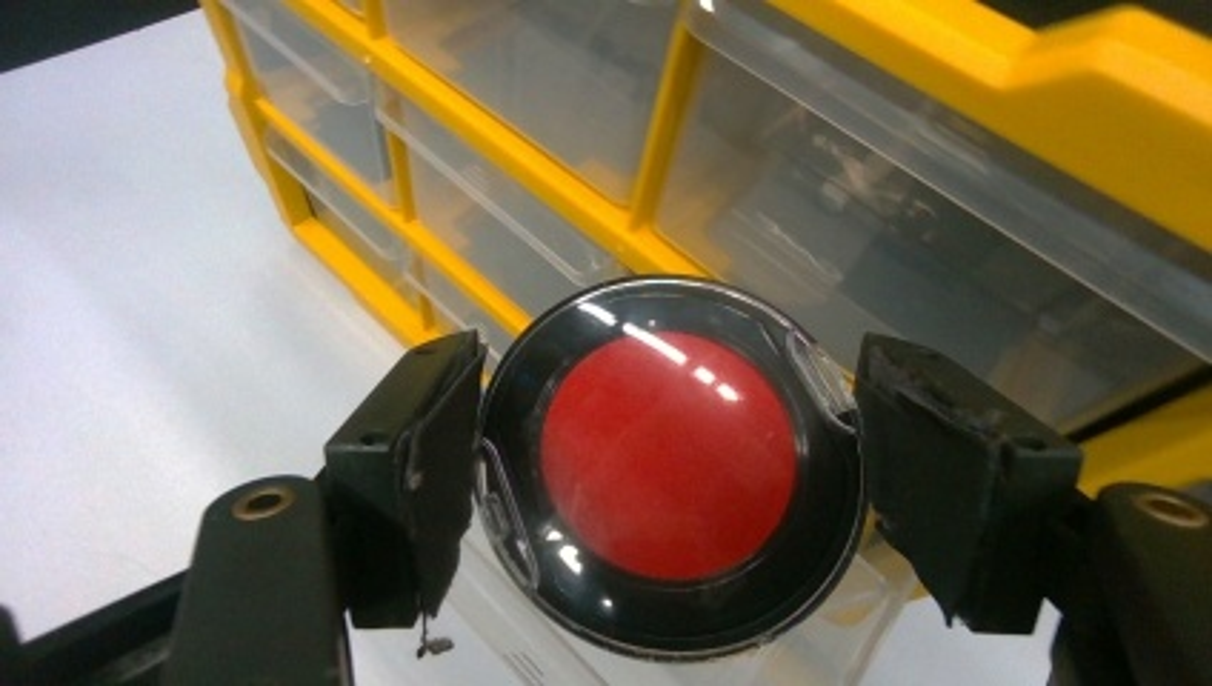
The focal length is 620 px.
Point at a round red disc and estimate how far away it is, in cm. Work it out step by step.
Position in the image: (667, 450)
Opposite edges: (578, 365), (760, 547)
Size in pixels = sqrt((760 - 578)**2 + (547 - 365)**2) = 257 px
Real size ~ 3.5 cm
Depth = focal length * real size / size in pixels = 620 * 3.5 / 257 = 8.4 cm
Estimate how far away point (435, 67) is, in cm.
21.0
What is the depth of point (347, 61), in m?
0.231
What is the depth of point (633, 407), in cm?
8.7
